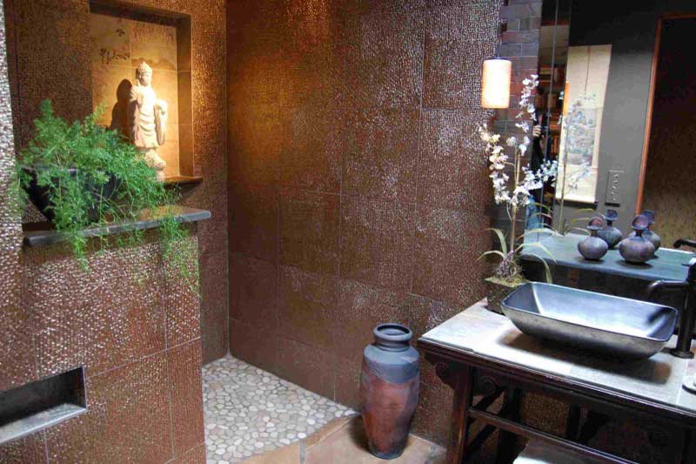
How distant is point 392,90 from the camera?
2877 millimetres

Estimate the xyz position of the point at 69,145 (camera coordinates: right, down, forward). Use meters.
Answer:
(-0.88, -0.27, 1.71)

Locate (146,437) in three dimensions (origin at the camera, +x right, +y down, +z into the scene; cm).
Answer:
(-78, 80, 210)

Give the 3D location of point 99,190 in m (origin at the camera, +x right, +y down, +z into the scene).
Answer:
(-0.81, -0.14, 1.77)

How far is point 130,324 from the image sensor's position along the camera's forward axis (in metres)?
2.00

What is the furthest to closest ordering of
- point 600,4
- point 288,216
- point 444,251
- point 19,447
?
point 288,216 > point 444,251 > point 600,4 > point 19,447

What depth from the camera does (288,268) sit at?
11.4ft

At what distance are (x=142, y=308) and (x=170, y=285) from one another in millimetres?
140

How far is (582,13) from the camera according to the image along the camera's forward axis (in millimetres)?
2307

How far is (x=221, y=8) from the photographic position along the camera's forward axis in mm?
3547

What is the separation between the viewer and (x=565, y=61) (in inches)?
92.8

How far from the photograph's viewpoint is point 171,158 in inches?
141

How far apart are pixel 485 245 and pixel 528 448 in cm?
100

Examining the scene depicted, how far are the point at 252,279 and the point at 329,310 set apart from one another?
2.22 ft

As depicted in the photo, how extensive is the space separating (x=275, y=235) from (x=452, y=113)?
4.70 feet

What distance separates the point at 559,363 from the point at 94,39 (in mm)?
2911

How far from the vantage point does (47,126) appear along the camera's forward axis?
1709 millimetres

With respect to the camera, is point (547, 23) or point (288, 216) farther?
point (288, 216)

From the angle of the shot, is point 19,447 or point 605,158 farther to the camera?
point 605,158

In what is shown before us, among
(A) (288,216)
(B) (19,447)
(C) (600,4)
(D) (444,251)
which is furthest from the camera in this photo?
(A) (288,216)

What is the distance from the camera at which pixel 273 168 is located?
3459mm

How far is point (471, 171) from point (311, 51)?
1.22 metres

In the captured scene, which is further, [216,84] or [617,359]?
[216,84]
